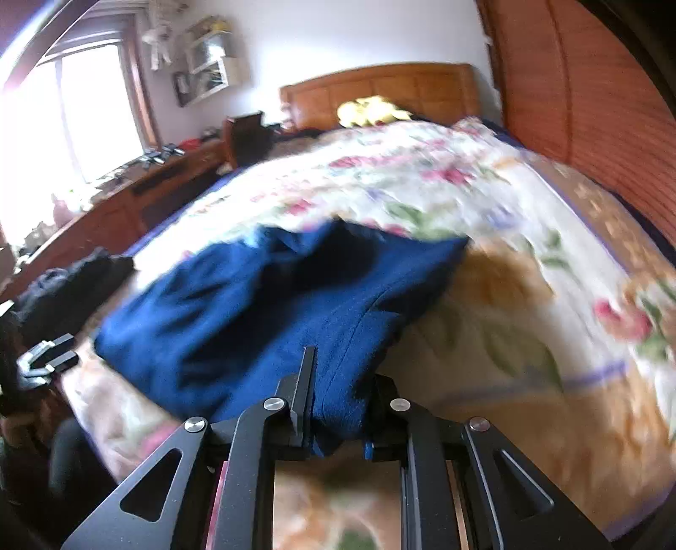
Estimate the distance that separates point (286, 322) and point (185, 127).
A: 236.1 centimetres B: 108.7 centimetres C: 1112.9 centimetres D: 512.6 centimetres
A
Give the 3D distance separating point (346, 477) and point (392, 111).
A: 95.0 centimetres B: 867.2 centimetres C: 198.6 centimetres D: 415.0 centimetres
C
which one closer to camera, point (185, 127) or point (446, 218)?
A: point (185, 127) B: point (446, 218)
B
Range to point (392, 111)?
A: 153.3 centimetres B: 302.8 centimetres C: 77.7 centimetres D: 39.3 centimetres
A
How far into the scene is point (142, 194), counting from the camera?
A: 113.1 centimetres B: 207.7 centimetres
A
